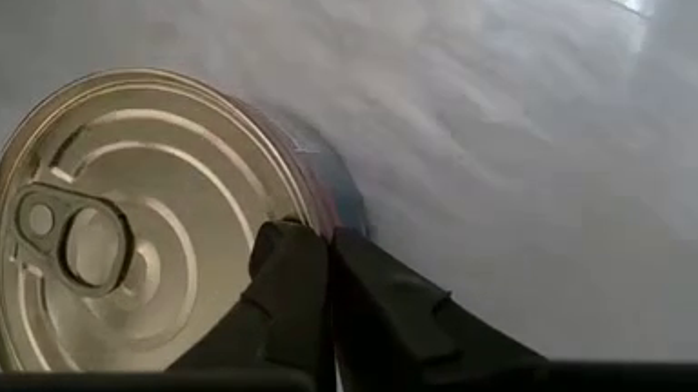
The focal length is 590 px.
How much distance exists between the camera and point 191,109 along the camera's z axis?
112mm

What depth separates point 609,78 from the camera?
0.126 m

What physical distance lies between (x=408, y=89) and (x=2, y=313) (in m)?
0.106

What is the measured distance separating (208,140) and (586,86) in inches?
3.10

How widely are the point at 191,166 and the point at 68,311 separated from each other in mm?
44

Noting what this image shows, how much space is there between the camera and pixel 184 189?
0.116 meters

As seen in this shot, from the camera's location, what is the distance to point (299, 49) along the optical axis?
5.79 inches

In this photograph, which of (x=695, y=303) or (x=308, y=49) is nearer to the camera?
(x=695, y=303)

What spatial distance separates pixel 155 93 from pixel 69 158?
2.6 centimetres

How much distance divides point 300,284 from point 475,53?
7.7 centimetres

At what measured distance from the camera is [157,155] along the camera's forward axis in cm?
11.6

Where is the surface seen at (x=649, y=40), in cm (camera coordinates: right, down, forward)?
(5.9, -3.1, 12.3)

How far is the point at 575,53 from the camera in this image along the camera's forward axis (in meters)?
0.127

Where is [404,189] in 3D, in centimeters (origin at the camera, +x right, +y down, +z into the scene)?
(1.2, -0.2, 14.1)

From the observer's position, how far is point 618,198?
0.418 ft

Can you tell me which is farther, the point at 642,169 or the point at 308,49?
the point at 308,49

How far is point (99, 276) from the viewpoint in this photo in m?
0.120

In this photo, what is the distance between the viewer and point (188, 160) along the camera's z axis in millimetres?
115

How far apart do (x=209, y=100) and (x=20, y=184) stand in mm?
50

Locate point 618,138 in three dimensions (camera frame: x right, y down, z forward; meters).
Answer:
(0.054, -0.012, 0.126)

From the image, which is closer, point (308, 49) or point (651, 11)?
point (651, 11)
